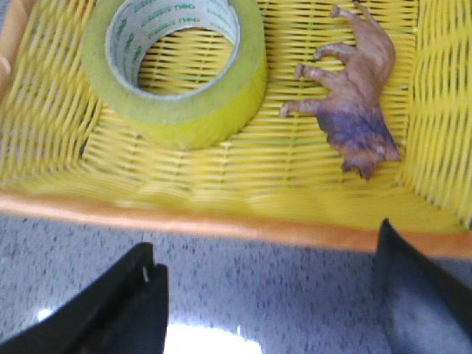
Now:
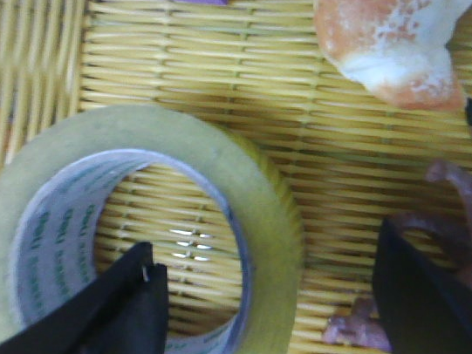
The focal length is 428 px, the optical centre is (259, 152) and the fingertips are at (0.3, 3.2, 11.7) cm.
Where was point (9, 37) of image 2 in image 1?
out of view
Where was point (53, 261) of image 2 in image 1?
[123, 56]
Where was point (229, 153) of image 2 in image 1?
out of view
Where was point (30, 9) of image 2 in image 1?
out of view
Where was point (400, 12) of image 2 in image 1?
out of view
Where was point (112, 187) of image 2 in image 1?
[152, 43]
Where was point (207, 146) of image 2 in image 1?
out of view
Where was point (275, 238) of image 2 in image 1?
[252, 13]
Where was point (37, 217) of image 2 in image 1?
[121, 19]
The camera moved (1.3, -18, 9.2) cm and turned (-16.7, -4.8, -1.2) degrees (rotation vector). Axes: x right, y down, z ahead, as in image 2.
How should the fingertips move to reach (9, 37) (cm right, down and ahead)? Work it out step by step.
Match in image 1: out of view, so can't triangulate
Depth by eye ≈ 17.0 cm
Right of the camera = (x - centre x) · depth / focal length = (9 - 259) · 17.0 / 428 = -9.9 cm
Down from the camera = (y - centre y) · depth / focal length = (37 - 152) · 17.0 / 428 = -4.6 cm
From the fingertips = (right, down, depth) - fingertips = (-9.9, -4.6, 17.0) - (0.3, 3.2, 11.7) = (-10.2, -7.8, 5.3) cm
Between the fingers? no
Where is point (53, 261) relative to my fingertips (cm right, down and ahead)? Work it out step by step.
Match in image 1: (123, 56)
Lens distortion: small
Without the rotation = (123, 56) rotated by (16.7, 4.8, 1.2) degrees = (152, -87)
Parallax in y = -87 - 261 = -348 px
Pixels from centre = -87 - 152 = -239 px
Depth = (focal length · move down - pixels from centre · move ahead) / parallax = (428 · (-18) - (-239) · 9.2) / (-348) = (-7704 - (-2198.8)) / (-348) = -5505.2 / (-348) = 15.8 cm
Right of the camera ≈ -7.5 cm
Down from the camera ≈ 3.9 cm
From the fingertips = (right, down, depth) - fingertips = (-7.5, 3.9, 15.8) - (0.3, 3.2, 11.7) = (-7.8, 0.7, 4.1) cm
Between the fingers? no
